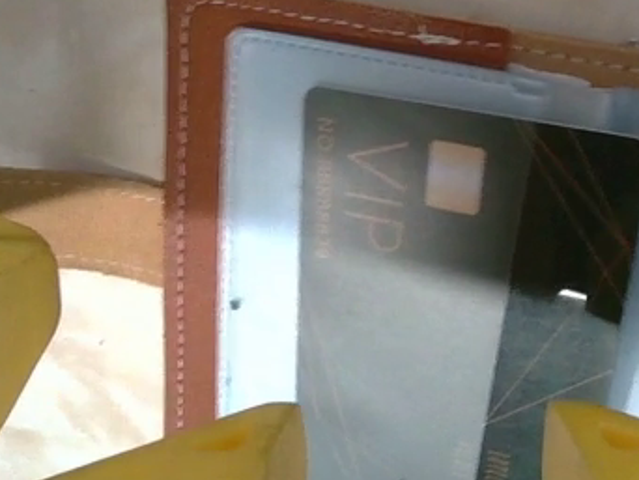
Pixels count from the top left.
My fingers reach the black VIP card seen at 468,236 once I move one centimetre to the right, one centimetre up and three centimetres forward.
